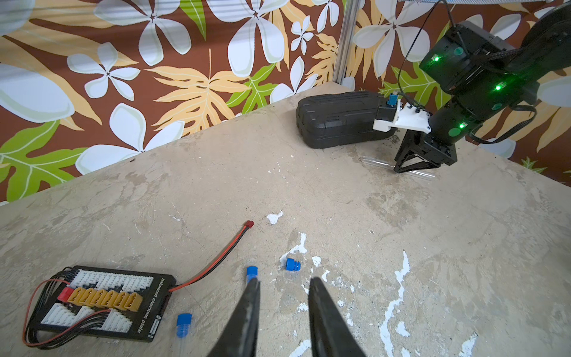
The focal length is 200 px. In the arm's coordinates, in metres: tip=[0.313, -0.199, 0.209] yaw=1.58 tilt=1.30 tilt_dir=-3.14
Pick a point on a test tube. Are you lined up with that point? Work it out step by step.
Test tube: pixel (181, 337)
Where the gripper would land if lowered vertically: below the image
Error right in the image ≈ -0.115 m
Error up in the image ≈ 0.016 m
Image right, in the arm's axes = (cos(yaw), sin(yaw)) = (cos(1.58), sin(1.58)) = (-0.009, 1.000)
Image up, in the arm's axes = (-sin(yaw), cos(yaw)) = (-1.000, -0.009)
Move = error right * image right + error up * image up = -0.115 * (-0.009, 1.000) + 0.016 * (-1.000, -0.009) = (-0.015, -0.115) m
Goal = tip + move = (0.313, -0.199) + (-0.015, -0.115) = (0.298, -0.314) m
Distance to move = sqrt((-0.015)^2 + (-0.115)^2) = 0.116 m
Lined up (within 0.02 m)? 0.116 >= 0.02, so no
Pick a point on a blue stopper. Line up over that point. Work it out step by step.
Blue stopper: pixel (292, 264)
Where the gripper would land if lowered vertically: below the image
Error right in the image ≈ 0.016 m
Error up in the image ≈ 0.096 m
Image right, in the arm's axes = (cos(yaw), sin(yaw)) = (cos(1.58), sin(1.58)) = (-0.009, 1.000)
Image up, in the arm's axes = (-sin(yaw), cos(yaw)) = (-1.000, -0.009)
Move = error right * image right + error up * image up = 0.016 * (-0.009, 1.000) + 0.096 * (-1.000, -0.009) = (-0.096, 0.015) m
Goal = tip + move = (0.313, -0.199) + (-0.096, 0.015) = (0.217, -0.184) m
Distance to move = sqrt((-0.096)^2 + 0.015^2) = 0.097 m
Lined up before the move (within 0.02 m)? 0.097 >= 0.02, so no
